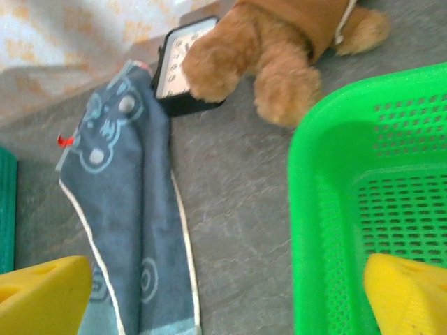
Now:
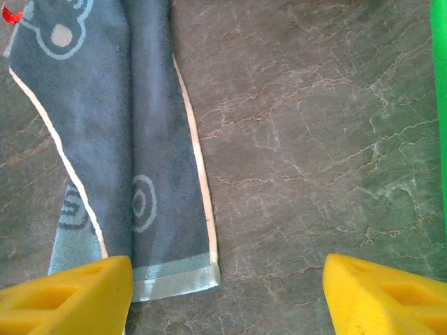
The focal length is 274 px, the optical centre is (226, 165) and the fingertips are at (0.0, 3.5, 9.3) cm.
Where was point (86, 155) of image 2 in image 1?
[109, 243]
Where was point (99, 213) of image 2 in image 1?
[116, 288]
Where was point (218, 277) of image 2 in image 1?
out of view
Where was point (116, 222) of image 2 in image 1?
[128, 295]
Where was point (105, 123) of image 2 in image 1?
[123, 220]
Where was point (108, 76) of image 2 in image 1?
[127, 185]
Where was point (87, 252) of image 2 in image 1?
[106, 320]
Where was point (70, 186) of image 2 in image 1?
[96, 268]
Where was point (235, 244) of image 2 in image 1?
[212, 309]
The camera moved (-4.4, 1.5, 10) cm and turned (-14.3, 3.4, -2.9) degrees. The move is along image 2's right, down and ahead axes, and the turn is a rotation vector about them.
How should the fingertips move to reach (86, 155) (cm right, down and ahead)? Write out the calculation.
Same point in image 1: (109, 243)
Lens distortion: small, but there's too little parallax to triangulate reliably
Depth ≈ 25.5 cm
Right of the camera ≈ -13.2 cm
Down from the camera ≈ -0.9 cm
From the fingertips = (right, down, depth) - fingertips = (-13.2, -0.9, 25.5) - (0.0, 3.5, 9.3) = (-13.2, -4.4, 16.2) cm
Would the fingertips close on that exact spot? no
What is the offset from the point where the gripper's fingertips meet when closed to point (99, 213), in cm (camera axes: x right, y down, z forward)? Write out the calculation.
Same point in image 1: (116, 288)
Lens distortion: small
Without the rotation = (116, 288) rotated by (14.3, -3.4, 2.9) degrees = (101, 209)
Disparity in y = 209 - 213 = -4 px, too small to triangulate
Depth ≈ 22.8 cm
Right of the camera = (x - centre x) · depth / focal length = (99 - 226) · 22.8 / 274 = -10.6 cm
Down from the camera = (y - centre y) · depth / focal length = (213 - 165) · 22.8 / 274 = 4.0 cm
From the fingertips = (right, down, depth) - fingertips = (-10.6, 4.0, 22.8) - (0.0, 3.5, 9.3) = (-10.6, 0.5, 13.5) cm
Would the fingertips close on that exact spot? no
